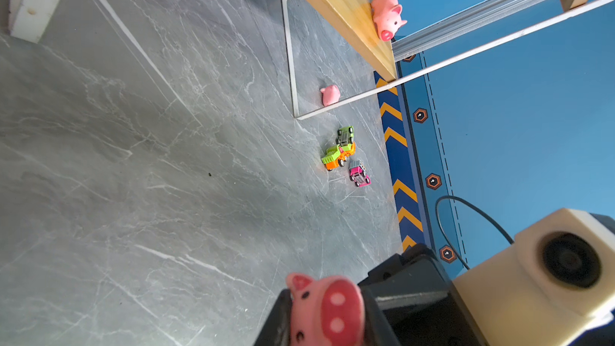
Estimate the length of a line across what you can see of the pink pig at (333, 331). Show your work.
Real size ≈ 2.1 cm
Edge pixels: (290, 331), (363, 331)
Size in the image = 363 − 290 = 73 px
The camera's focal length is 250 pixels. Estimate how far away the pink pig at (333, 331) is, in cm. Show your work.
Distance from the camera = focal length × real size ÷ size in the image = 250 × 2.1 ÷ 73 = 7.2 cm
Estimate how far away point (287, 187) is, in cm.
35.2
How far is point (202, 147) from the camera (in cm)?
25.4
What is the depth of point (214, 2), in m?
0.303
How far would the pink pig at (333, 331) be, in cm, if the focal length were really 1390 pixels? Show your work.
Distance from the camera = focal length × real size ÷ size in the image = 1390 × 2.1 ÷ 73 = 40.0 cm
